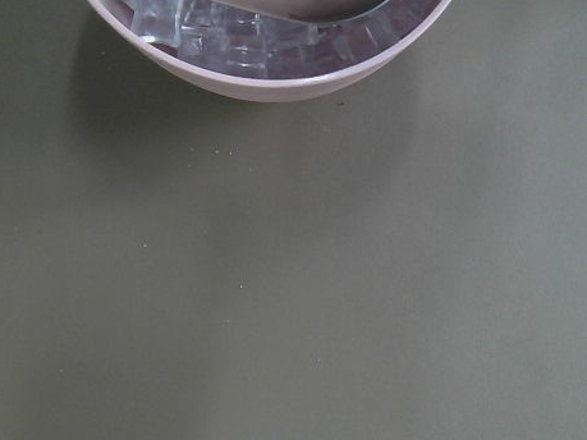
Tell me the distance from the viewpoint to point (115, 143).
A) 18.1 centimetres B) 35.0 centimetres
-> B)
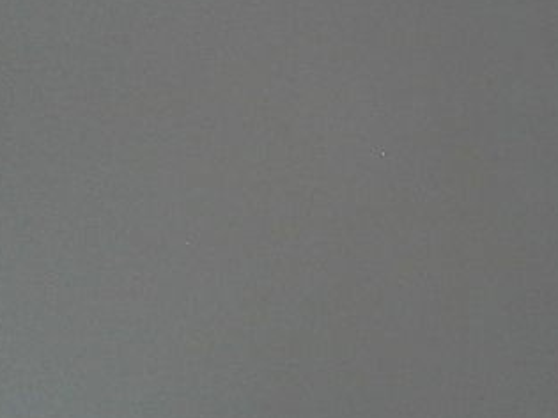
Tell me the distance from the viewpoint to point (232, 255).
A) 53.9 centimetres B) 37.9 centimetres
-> B)
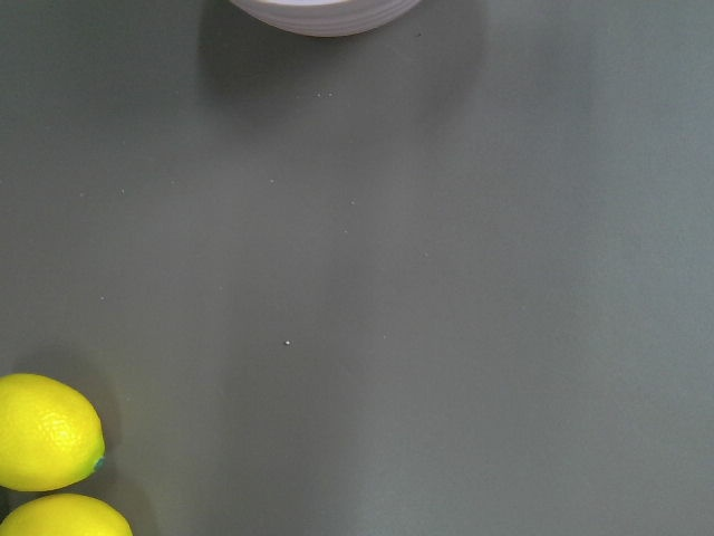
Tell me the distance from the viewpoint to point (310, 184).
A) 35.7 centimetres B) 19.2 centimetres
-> A)
